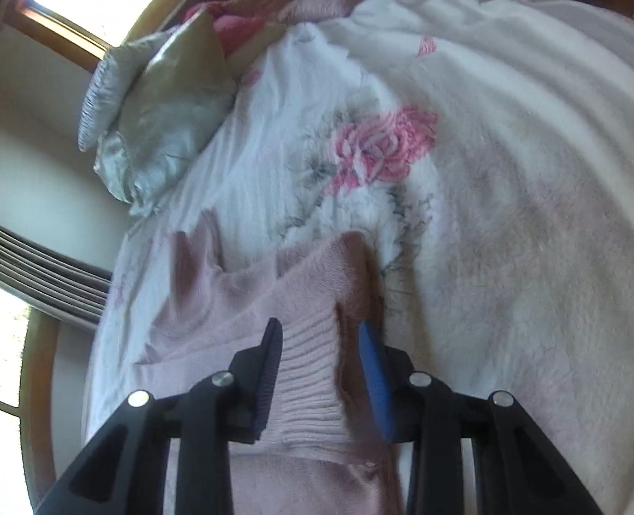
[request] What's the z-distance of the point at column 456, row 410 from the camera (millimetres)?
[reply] around 63 mm
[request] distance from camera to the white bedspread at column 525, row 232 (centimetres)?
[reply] around 13.5 cm
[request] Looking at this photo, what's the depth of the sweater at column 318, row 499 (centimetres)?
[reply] around 14.9 cm
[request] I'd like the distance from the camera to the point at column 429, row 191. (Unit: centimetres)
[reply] around 18.6 cm
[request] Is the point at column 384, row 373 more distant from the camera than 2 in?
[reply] yes
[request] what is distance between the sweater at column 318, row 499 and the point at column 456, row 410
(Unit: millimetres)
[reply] around 163 mm
